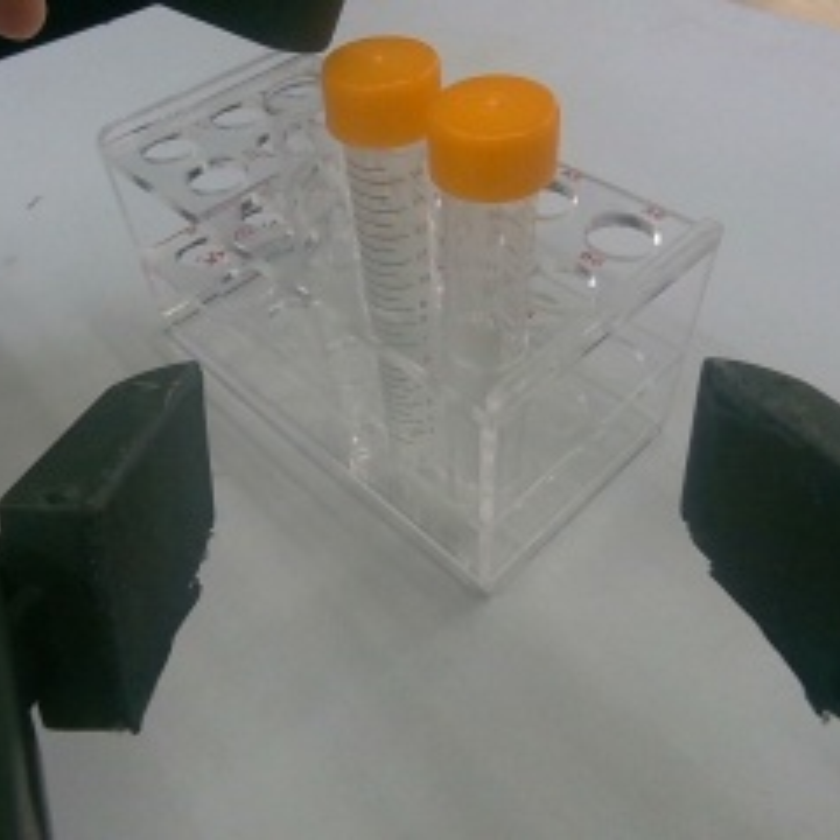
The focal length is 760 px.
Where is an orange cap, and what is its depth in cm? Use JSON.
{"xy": [495, 113], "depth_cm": 11.6}
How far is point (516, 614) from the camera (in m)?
0.193
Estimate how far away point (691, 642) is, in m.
0.186
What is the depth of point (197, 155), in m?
0.214
